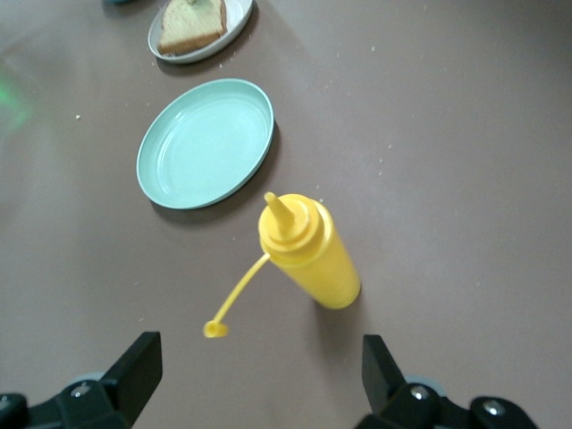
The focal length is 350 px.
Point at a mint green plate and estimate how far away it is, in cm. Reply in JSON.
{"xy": [206, 145], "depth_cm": 46.4}
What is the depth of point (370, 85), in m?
0.420
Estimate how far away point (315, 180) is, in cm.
38.7
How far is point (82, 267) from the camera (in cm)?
45.0
